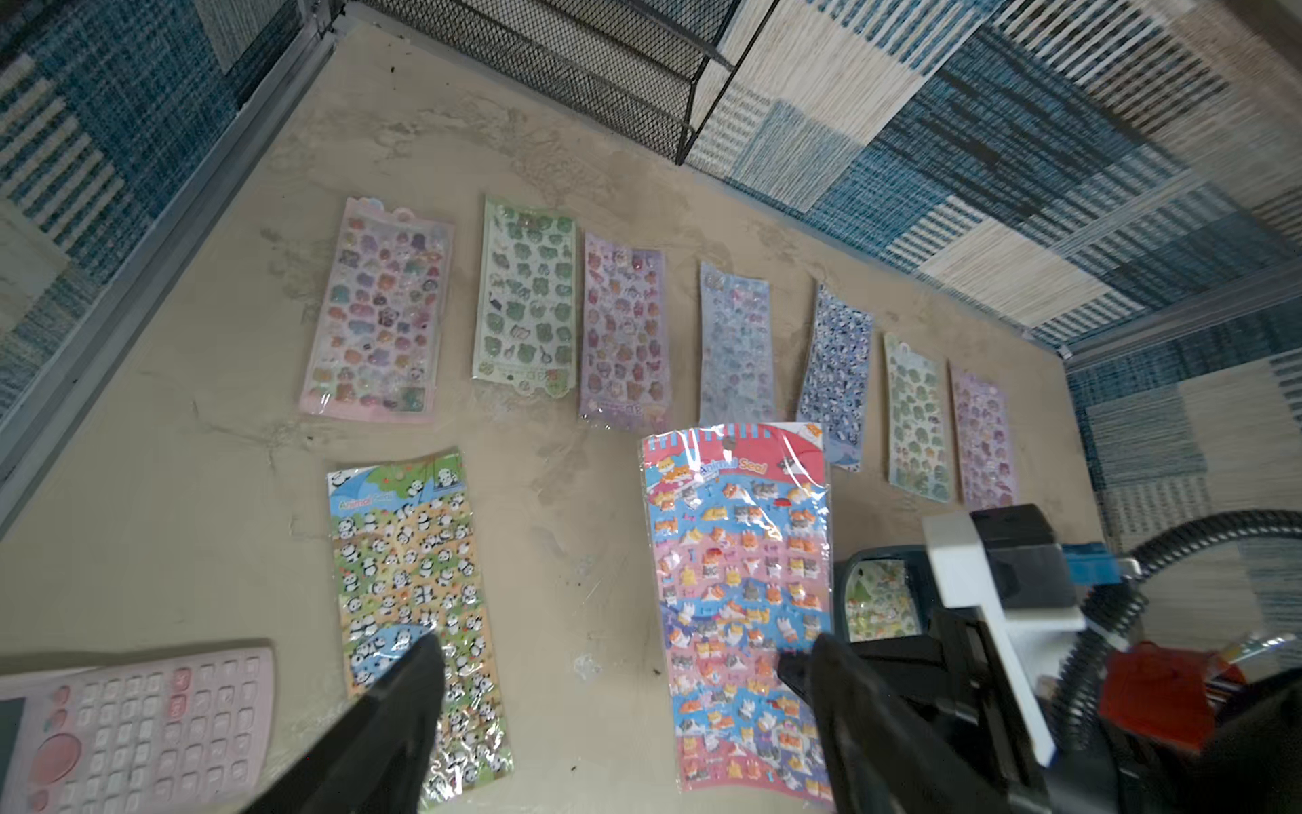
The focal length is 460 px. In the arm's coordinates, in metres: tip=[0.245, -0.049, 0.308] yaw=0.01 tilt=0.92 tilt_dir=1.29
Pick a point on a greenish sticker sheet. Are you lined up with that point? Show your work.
Greenish sticker sheet: at (526, 332)
Going straight down, the gripper lands at: (491, 615)
Error right in the picture: about 0.005 m
Error up in the picture: about 0.231 m
Picture right, in the arm's axes = (cos(yaw), sin(yaw)) = (cos(0.01), sin(0.01)) = (1.000, 0.010)
Picture up, in the arm's axes = (-sin(yaw), cos(yaw)) = (-0.010, 1.000)
Move = error right * picture right + error up * picture up = 0.005 * (1.000, 0.010) + 0.231 * (-0.010, 1.000) = (0.003, 0.231) m
Goal = tip + move = (0.245, -0.049) + (0.003, 0.231) = (0.248, 0.182) m
Length of the move = sqrt(0.003^2 + 0.231^2) = 0.231 m
Lined up (within 0.02 m)? 0.231 >= 0.02, so no
